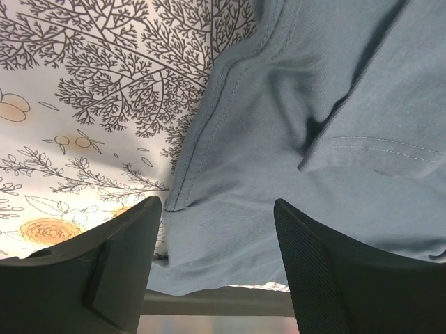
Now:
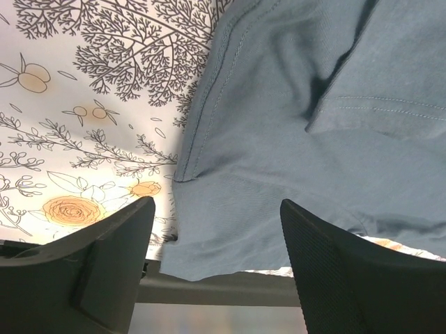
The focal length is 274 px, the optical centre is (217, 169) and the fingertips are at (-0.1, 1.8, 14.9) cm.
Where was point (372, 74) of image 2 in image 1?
[366, 116]
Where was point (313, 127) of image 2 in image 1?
[306, 166]
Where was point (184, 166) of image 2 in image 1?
[176, 196]
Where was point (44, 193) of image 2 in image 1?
[21, 216]
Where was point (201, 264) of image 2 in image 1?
[187, 281]
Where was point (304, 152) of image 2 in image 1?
[298, 181]
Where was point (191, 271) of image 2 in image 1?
[178, 287]
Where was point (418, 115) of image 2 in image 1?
[409, 157]
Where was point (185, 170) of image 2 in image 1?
[177, 200]
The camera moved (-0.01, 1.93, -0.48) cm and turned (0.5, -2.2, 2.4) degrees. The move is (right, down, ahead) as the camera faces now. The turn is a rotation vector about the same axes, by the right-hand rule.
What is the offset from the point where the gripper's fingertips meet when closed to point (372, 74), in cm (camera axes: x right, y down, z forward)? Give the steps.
Match in image 1: (366, 116)
Lens distortion: small
Without the rotation = (366, 116) rotated by (-0.5, 2.2, -2.4) degrees = (377, 111)
Shift in y = 111 - 74 = 37 px
Pixels from centre = 111 - 169 = -58 px
Depth = (focal length * move down - pixels from centre * move ahead) / shift = (274 * 1.93 - (-58) * (-0.48)) / 37 = (528.82 - 27.84) / 37 = 500.98 / 37 = 13.5 cm
Right of the camera = (x - centre x) * depth / focal length = (372 - 217) * 13.5 / 274 = 7.6 cm
Down from the camera = (y - centre y) * depth / focal length = (74 - 169) * 13.5 / 274 = -4.7 cm
From the fingertips = (right, down, depth) - fingertips = (7.6, -4.7, 13.5) - (-0.1, 1.8, 14.9) = (7.7, -6.5, -1.4) cm
If I closed now, would that point be between the fingertips? no
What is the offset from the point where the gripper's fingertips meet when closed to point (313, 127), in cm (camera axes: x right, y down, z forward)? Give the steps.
Match in image 1: (306, 166)
Lens distortion: small
Without the rotation = (306, 166) rotated by (-0.5, 2.2, -2.4) degrees = (318, 164)
Shift in y = 164 - 127 = 37 px
Pixels from centre = 164 - 169 = -5 px
Depth = (focal length * move down - pixels from centre * move ahead) / shift = (274 * 1.93 - (-5) * (-0.48)) / 37 = (528.82 - 2.4) / 37 = 526.42 / 37 = 14.2 cm
Right of the camera = (x - centre x) * depth / focal length = (313 - 217) * 14.2 / 274 = 5.0 cm
Down from the camera = (y - centre y) * depth / focal length = (127 - 169) * 14.2 / 274 = -2.2 cm
From the fingertips = (right, down, depth) - fingertips = (5.0, -2.2, 14.2) - (-0.1, 1.8, 14.9) = (5.1, -4.0, -0.7) cm
If I closed now, would that point be between the fingertips? no
